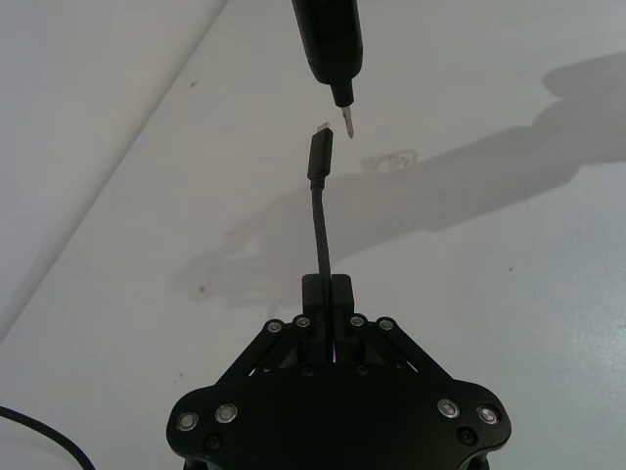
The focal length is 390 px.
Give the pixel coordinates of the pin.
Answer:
(347, 121)

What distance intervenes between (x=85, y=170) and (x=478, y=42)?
17.56 inches

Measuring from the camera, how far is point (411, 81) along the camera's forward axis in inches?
14.61

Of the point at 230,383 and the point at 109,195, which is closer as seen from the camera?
the point at 230,383

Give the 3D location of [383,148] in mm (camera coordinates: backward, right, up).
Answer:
(-338, 63, 77)

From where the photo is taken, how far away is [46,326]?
1.150 ft

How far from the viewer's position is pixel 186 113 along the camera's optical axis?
1.516 feet

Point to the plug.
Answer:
[320, 156]

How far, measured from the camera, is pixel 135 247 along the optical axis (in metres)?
0.37

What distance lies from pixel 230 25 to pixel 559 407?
1.880 feet

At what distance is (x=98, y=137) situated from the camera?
447 millimetres

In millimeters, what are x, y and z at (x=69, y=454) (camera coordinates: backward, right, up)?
(-277, -176, -158)

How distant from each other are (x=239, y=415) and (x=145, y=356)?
238 mm

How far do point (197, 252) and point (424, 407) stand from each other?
27.5 centimetres

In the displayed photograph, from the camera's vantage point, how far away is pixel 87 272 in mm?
369

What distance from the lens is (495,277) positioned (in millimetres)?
254

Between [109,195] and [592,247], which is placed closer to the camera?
[592,247]

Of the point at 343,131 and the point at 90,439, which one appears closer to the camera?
the point at 90,439

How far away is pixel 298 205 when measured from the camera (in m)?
0.33
